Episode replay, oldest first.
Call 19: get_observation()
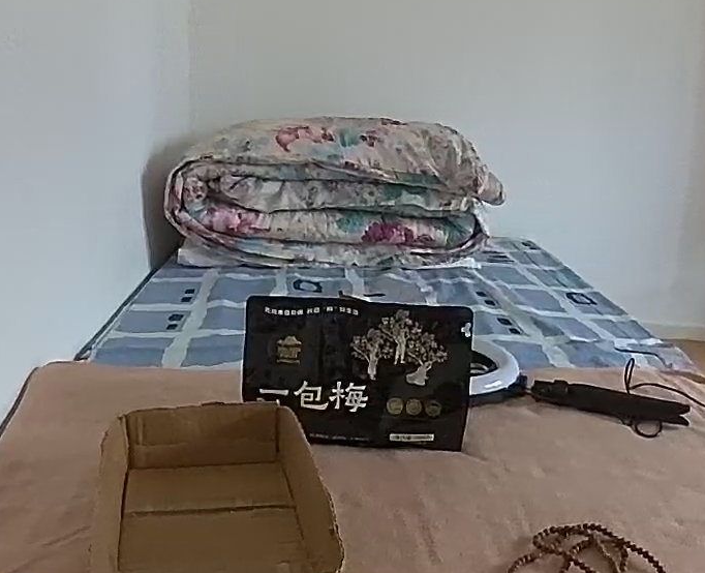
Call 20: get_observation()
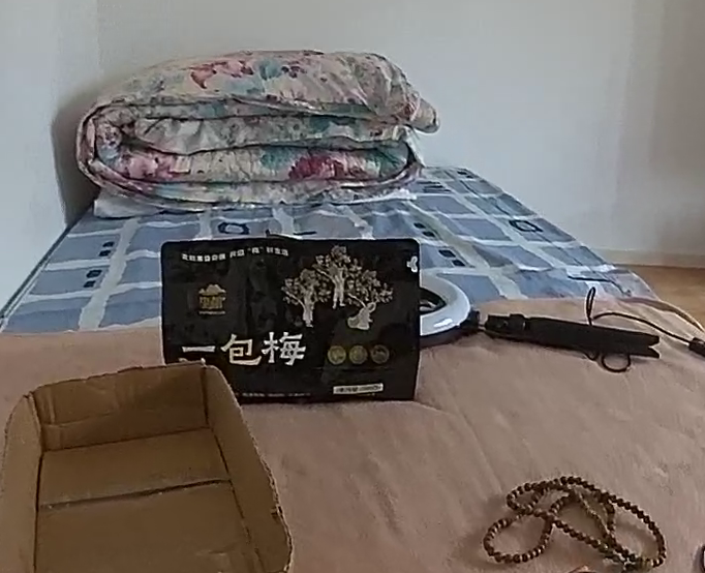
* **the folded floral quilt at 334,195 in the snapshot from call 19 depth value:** 1.401m
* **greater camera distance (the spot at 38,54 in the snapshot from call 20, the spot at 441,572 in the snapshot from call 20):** The spot at 38,54 in the snapshot from call 20
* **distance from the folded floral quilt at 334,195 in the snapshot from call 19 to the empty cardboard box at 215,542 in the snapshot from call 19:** 1.009m
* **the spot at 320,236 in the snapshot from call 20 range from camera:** 1.132m
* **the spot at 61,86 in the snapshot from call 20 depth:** 1.215m
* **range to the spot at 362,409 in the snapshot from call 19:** 0.650m
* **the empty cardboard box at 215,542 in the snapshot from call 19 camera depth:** 0.480m
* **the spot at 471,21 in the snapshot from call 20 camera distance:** 1.739m
